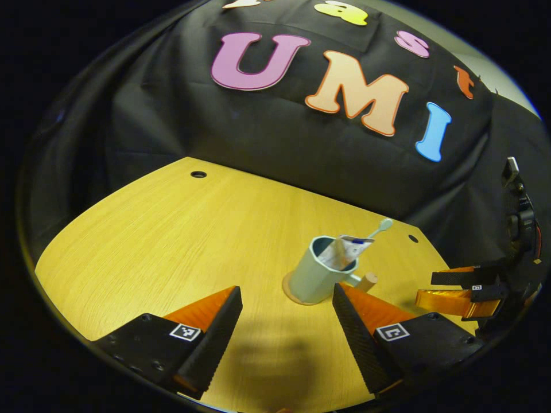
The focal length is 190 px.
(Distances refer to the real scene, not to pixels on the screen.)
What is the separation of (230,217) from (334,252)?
0.292 m

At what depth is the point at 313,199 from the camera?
651 mm

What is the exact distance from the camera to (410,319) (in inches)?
2.36

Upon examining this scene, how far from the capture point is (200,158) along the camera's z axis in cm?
66.6

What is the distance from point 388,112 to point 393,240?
51.6 centimetres

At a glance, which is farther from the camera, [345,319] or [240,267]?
[240,267]

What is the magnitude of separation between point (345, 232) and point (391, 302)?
27.0cm

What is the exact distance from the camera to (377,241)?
0.500 metres

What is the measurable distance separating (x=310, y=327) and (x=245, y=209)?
358 mm

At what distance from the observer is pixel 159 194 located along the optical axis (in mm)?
425

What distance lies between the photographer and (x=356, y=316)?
0.085m

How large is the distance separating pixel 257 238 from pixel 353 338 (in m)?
0.327

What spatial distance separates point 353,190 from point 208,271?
1.980 ft

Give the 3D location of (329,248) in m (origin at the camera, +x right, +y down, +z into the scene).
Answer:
(0.067, 0.059, 0.217)

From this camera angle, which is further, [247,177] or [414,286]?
[247,177]

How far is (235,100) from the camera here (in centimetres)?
51.9

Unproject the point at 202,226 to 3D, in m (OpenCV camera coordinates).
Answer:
(-0.159, 0.048, 0.377)

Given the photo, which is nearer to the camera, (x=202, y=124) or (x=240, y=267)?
(x=240, y=267)

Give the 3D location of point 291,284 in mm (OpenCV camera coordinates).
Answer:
(25, 145, 277)

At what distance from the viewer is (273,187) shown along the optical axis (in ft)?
2.150

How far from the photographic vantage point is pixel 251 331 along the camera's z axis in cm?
19.9

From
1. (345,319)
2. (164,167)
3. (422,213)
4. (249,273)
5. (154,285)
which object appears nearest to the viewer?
(345,319)

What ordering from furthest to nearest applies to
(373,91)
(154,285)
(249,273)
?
(373,91) → (249,273) → (154,285)
